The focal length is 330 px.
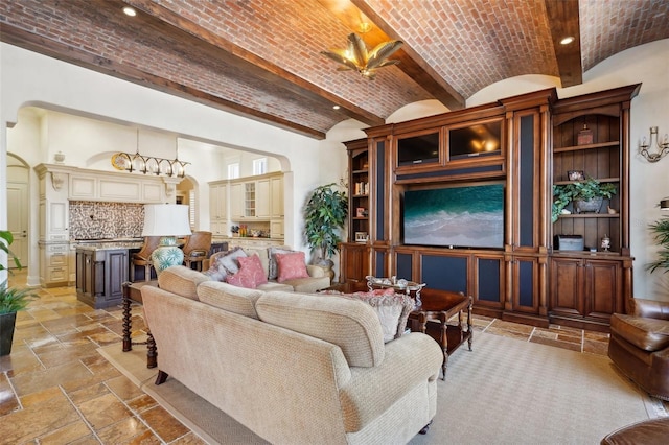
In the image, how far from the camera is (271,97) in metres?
5.18

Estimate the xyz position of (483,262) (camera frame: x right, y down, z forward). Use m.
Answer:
(2.06, 0.56, 4.55)

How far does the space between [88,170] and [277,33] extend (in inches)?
233

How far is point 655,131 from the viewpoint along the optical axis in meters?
3.92

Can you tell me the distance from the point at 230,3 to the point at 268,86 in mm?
1789

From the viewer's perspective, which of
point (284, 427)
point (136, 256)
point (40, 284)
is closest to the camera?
point (284, 427)

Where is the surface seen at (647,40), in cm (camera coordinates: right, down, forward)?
(374, -218, 393)

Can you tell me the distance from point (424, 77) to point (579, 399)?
3641 millimetres

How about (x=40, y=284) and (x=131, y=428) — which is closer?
(x=131, y=428)

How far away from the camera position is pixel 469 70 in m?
4.42

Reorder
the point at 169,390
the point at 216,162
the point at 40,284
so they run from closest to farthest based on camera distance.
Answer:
the point at 169,390 < the point at 40,284 < the point at 216,162

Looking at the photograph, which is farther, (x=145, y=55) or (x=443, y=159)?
(x=443, y=159)

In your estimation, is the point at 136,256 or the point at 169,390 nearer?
the point at 169,390

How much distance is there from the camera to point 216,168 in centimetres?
1017

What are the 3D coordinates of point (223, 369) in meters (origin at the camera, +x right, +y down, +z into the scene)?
(-0.63, 0.83, 1.86)

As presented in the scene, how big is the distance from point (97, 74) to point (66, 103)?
54 cm

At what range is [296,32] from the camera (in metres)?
3.54

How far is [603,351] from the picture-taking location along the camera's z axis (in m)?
3.27

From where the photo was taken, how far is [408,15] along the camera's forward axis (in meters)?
3.12

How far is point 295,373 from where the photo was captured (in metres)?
1.44

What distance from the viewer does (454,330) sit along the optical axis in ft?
10.9

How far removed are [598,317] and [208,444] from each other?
4.33 metres

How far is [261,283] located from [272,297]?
2.54 metres
